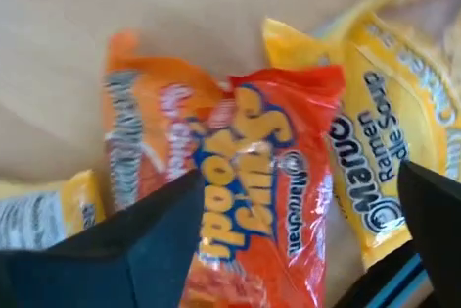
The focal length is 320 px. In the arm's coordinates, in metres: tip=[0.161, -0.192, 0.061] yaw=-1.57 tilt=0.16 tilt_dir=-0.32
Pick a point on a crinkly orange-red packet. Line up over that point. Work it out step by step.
Crinkly orange-red packet: at (261, 155)
Where the gripper would land: (288, 164)
Offset right in the picture ~ -0.011 m
Offset up in the picture ~ 0.004 m
Picture right, in the arm's axes = (cos(yaw), sin(yaw)) = (cos(-1.57), sin(-1.57)) = (0.001, -1.000)
Picture up, in the arm's axes = (-sin(yaw), cos(yaw)) = (1.000, 0.001)
Move = offset right * picture right + offset up * picture up = -0.011 * (0.001, -1.000) + 0.004 * (1.000, 0.001) = (0.004, 0.011) m
New position = tip + move = (0.161, -0.192) + (0.004, 0.011) = (0.165, -0.181) m
Length of the move = sqrt(0.004**2 + 0.011**2) = 0.012 m
Lined up already (within 0.02 m)? 0.012 < 0.02, so yes
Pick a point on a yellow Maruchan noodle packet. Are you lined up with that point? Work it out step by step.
Yellow Maruchan noodle packet: at (441, 105)
Where the gripper would land: (288, 164)
Offset right in the picture ~ 0.076 m
Offset up in the picture ~ 0.022 m
Picture right, in the arm's axes = (cos(yaw), sin(yaw)) = (cos(-1.57), sin(-1.57)) = (0.001, -1.000)
Picture up, in the arm's axes = (-sin(yaw), cos(yaw)) = (1.000, 0.001)
Move = offset right * picture right + offset up * picture up = 0.076 * (0.001, -1.000) + 0.022 * (1.000, 0.001) = (0.022, -0.076) m
New position = tip + move = (0.161, -0.192) + (0.022, -0.076) = (0.183, -0.268) m
Length of the move = sqrt(0.022**2 + (-0.076)**2) = 0.079 m
Lined up (within 0.02 m)? 0.079 >= 0.02, so no
